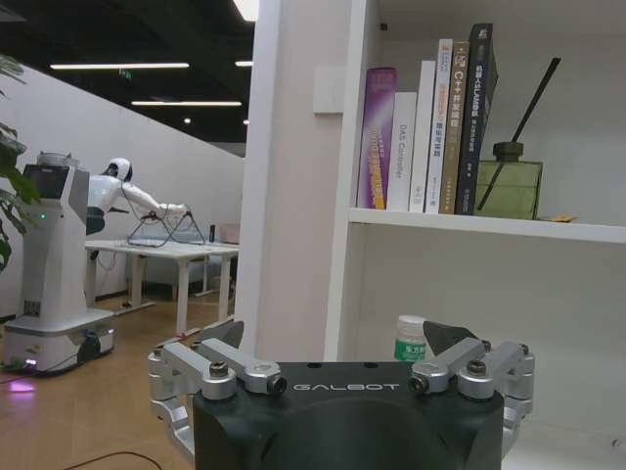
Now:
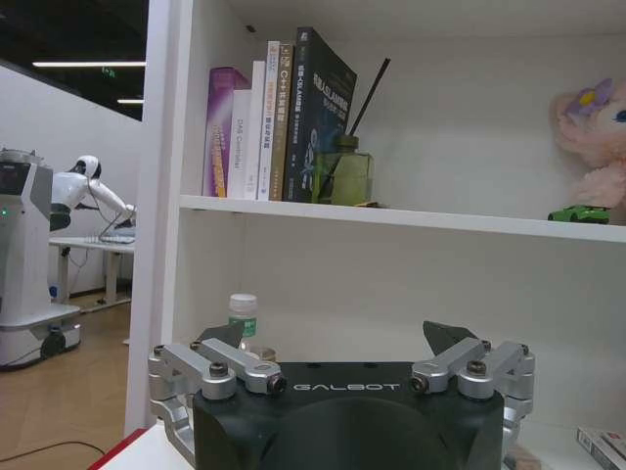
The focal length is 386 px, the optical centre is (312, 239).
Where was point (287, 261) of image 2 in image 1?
[414, 275]
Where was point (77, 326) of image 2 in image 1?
[111, 331]
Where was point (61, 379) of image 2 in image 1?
[100, 386]
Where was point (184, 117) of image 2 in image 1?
[355, 122]
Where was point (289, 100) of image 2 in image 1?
[464, 104]
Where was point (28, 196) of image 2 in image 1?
[67, 200]
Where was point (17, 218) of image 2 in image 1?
[56, 222]
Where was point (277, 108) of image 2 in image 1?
[449, 112]
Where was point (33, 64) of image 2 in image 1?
[50, 66]
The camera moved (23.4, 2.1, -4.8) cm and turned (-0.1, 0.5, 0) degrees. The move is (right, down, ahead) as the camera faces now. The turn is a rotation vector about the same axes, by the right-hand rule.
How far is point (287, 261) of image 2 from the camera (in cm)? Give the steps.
In image 1: (414, 275)
Lens distortion: small
Corrected for the turn = (414, 275) rotated by (0.1, -0.5, 0) degrees = (410, 274)
Parallax in x = 410 - 287 = 123 px
Pixels from centre = 410 - 312 = 98 px
Depth = (focal length * move right - pixels from centre * move ahead) / parallax = (386 * 23.4 - 98 * (-4.8)) / 123 = (9032.4 - (-470.4)) / 123 = 9502.8 / 123 = 77.3 cm
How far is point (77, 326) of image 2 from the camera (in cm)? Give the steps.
In image 1: (111, 331)
Lens distortion: small
Corrected for the turn = (111, 331) rotated by (0.1, -0.5, 0) degrees = (107, 331)
Parallax in x = 107 - 77 = 30 px
Pixels from centre = 107 - 312 = -205 px
Depth = (focal length * move right - pixels from centre * move ahead) / parallax = (386 * 23.4 - (-205) * (-4.8)) / 30 = (9032.4 - 984) / 30 = 8048.4 / 30 = 268.3 cm
